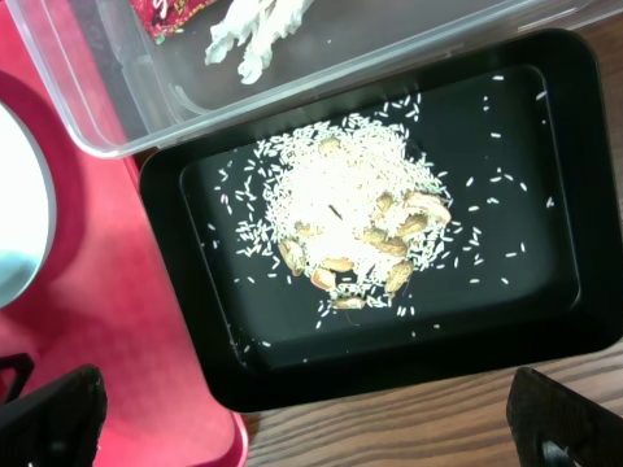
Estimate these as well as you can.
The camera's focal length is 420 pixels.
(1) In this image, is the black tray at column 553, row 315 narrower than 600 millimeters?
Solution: Yes
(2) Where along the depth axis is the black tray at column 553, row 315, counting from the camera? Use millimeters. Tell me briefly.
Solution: Maybe 281 millimeters.
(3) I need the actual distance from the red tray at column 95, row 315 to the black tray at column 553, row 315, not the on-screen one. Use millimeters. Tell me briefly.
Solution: approx 337 millimeters
